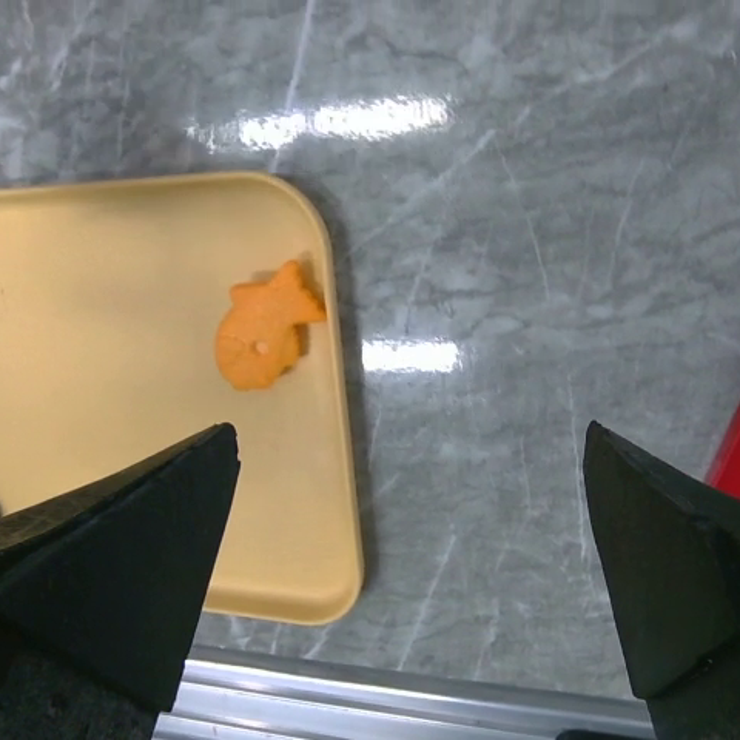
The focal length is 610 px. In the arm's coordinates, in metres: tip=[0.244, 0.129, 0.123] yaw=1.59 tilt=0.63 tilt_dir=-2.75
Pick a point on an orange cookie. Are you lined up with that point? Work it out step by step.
Orange cookie: at (256, 343)
Where the gripper would land if lowered vertically: (486, 334)
Error right in the image ~ -0.096 m
Error up in the image ~ -0.004 m
Image right, in the arm's axes = (cos(yaw), sin(yaw)) = (cos(1.59), sin(1.59)) = (-0.019, 1.000)
Image up, in the arm's axes = (-sin(yaw), cos(yaw)) = (-1.000, -0.019)
Move = error right * image right + error up * image up = -0.096 * (-0.019, 1.000) + (-0.004) * (-1.000, -0.019) = (0.006, -0.096) m
Goal = tip + move = (0.244, 0.129) + (0.006, -0.096) = (0.250, 0.033) m
Distance to move = sqrt(0.006**2 + (-0.096)**2) = 0.096 m
Lined up (within 0.02 m)? 0.096 >= 0.02, so no
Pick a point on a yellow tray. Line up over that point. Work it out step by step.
Yellow tray: at (74, 299)
Where the gripper would land if lowered vertically: (486, 334)
Error right in the image ~ -0.203 m
Error up in the image ~ 0.008 m
Image right, in the arm's axes = (cos(yaw), sin(yaw)) = (cos(1.59), sin(1.59)) = (-0.019, 1.000)
Image up, in the arm's axes = (-sin(yaw), cos(yaw)) = (-1.000, -0.019)
Move = error right * image right + error up * image up = -0.203 * (-0.019, 1.000) + 0.008 * (-1.000, -0.019) = (-0.004, -0.203) m
Goal = tip + move = (0.244, 0.129) + (-0.004, -0.203) = (0.240, -0.074) m
Distance to move = sqrt((-0.004)**2 + (-0.203)**2) = 0.203 m
Already lined up (within 0.02 m)? 0.203 >= 0.02, so no
